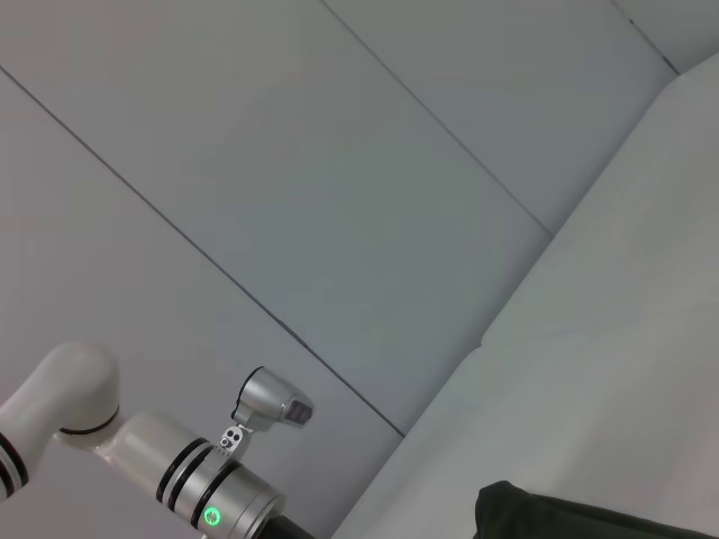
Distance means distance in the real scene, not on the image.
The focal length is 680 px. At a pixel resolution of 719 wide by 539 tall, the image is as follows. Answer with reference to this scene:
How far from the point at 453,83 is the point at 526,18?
179 mm

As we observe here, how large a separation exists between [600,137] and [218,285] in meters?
0.649

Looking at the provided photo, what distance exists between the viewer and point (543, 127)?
1069 mm

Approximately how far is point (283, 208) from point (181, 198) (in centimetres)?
13.3

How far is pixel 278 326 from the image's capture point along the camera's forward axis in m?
0.895

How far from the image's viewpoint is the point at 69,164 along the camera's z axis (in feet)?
2.781

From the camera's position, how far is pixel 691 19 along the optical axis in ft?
3.492

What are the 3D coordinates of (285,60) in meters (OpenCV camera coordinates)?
(-0.112, -0.297, 0.957)

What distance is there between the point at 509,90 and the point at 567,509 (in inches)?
28.53

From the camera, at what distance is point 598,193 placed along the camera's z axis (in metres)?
1.018

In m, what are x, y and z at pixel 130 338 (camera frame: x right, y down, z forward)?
(-0.287, 0.081, 0.837)

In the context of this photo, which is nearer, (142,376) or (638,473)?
(638,473)

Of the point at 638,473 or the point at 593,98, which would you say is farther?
the point at 593,98

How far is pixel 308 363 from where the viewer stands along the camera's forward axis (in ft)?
2.949

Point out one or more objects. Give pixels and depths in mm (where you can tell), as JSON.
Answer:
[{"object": "grey panelled wall", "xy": [337, 168], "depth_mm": 955}, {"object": "green light", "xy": [212, 517], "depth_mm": 518}, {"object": "shirt", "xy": [584, 522]}]

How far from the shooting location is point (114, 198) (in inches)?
33.75

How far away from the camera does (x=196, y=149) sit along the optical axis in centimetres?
89.8

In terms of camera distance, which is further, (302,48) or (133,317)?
(302,48)
